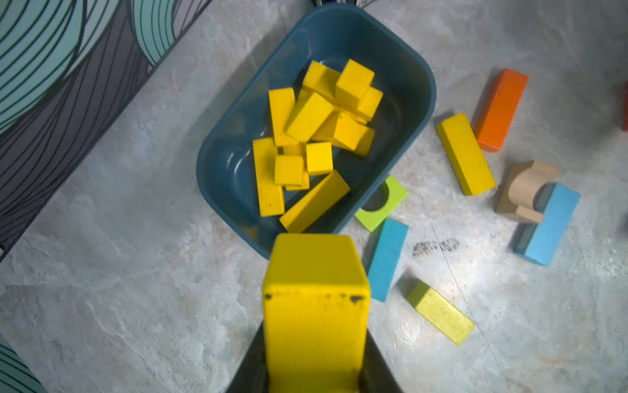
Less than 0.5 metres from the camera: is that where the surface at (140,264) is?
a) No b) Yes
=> b
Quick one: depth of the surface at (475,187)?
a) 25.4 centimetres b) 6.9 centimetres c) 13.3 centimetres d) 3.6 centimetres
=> a
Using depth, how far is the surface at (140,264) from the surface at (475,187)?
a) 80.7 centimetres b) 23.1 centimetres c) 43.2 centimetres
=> c
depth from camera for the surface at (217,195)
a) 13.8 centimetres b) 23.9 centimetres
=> b
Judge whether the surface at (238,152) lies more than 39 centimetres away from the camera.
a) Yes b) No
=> b
